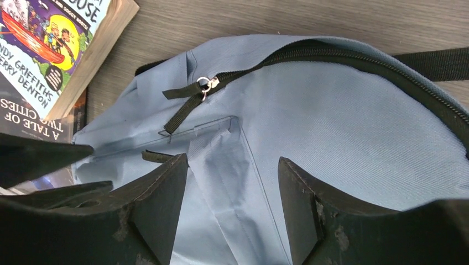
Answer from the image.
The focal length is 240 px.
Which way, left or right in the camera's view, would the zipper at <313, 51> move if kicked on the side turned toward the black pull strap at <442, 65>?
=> left
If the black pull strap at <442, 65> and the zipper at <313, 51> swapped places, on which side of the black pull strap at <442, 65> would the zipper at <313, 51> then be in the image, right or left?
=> right
